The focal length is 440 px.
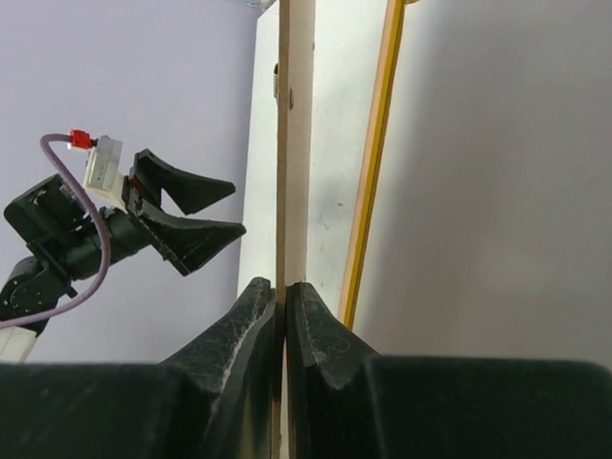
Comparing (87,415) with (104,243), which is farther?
(104,243)

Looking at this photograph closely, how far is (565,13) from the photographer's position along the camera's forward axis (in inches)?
11.41

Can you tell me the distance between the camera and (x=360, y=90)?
51.6 cm

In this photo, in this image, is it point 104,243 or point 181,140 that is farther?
point 181,140

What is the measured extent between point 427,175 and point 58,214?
15.06 inches

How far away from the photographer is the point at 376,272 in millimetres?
466

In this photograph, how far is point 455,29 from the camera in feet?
1.244

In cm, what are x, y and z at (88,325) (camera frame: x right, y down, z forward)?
(-42.5, 18.7, 82.9)

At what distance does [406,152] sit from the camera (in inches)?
17.02

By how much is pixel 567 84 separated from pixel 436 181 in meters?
0.129

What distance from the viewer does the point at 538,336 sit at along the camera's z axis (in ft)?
0.970

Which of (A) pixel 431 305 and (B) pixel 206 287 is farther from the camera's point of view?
(B) pixel 206 287

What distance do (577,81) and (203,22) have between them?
2.495ft

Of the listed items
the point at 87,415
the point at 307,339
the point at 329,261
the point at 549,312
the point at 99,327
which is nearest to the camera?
the point at 87,415

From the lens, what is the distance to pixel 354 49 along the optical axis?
53.0 cm

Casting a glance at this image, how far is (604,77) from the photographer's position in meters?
0.266

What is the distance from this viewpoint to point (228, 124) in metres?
0.907

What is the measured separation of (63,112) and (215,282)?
0.439 m

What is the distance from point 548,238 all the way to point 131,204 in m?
0.383

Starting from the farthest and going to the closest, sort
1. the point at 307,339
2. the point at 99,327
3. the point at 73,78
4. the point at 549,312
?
the point at 99,327 → the point at 73,78 → the point at 549,312 → the point at 307,339

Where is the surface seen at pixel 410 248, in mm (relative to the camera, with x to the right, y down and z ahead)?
(99, 18, 419)

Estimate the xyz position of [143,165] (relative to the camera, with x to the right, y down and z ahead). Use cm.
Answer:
(-19.3, -7.5, 50.8)

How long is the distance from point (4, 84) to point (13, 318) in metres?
0.475
